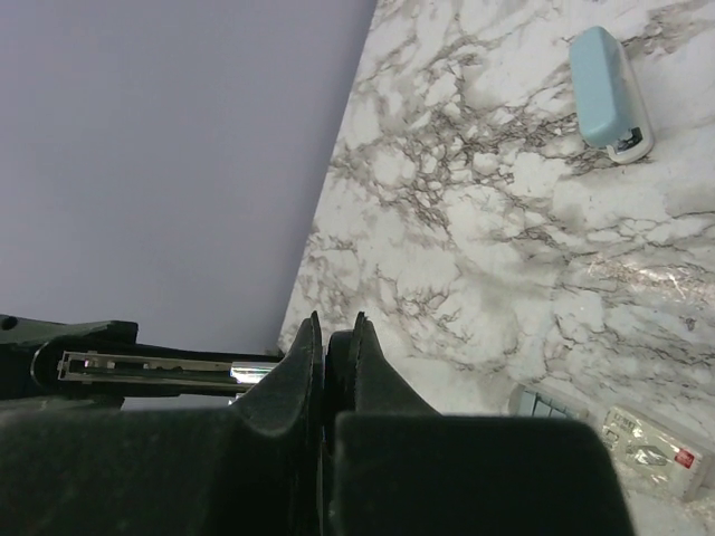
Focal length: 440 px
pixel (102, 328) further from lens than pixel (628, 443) no
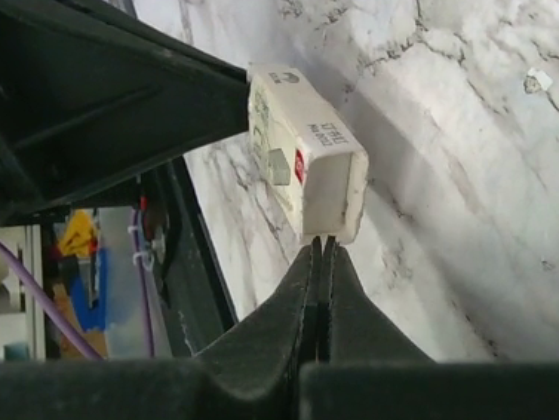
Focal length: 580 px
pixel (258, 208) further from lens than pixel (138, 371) yes
